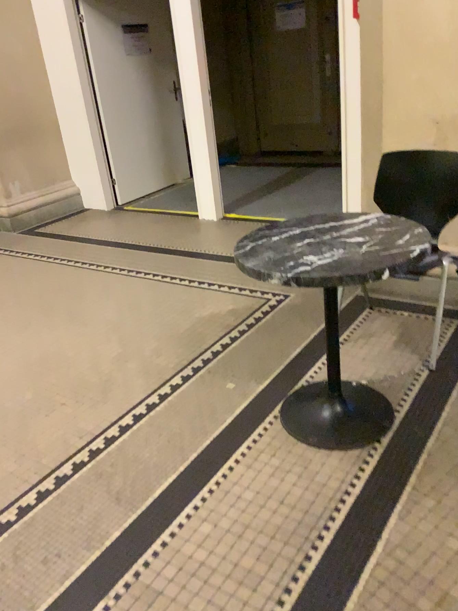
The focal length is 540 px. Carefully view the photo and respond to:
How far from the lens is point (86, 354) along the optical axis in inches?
109

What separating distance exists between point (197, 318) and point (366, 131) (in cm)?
139

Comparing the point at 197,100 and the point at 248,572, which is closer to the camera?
the point at 248,572

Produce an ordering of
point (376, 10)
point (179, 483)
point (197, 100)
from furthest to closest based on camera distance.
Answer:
point (197, 100) → point (376, 10) → point (179, 483)

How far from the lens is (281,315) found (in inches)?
114

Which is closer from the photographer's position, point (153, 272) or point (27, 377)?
point (27, 377)

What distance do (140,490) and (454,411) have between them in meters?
1.18

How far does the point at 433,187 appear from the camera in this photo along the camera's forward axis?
96.6 inches

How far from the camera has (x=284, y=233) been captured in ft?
6.15

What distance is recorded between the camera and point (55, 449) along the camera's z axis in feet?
6.89

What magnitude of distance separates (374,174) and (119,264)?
1894 mm

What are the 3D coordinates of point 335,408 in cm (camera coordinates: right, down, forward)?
(41, 40, 211)

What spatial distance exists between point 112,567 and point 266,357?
1213 mm

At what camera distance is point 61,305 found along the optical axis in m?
3.39

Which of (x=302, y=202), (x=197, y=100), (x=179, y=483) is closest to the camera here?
(x=179, y=483)

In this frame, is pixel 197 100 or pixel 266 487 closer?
pixel 266 487

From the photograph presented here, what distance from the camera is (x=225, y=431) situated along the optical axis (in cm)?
209

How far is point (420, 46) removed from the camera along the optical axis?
2501mm

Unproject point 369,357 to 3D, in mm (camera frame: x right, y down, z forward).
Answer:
(628, 231, 2433)

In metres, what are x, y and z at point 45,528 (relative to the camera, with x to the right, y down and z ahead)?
(-0.58, 0.71, 1.75)

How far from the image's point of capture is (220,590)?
1.47m

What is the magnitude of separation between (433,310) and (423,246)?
1.26 m

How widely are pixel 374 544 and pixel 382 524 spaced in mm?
81
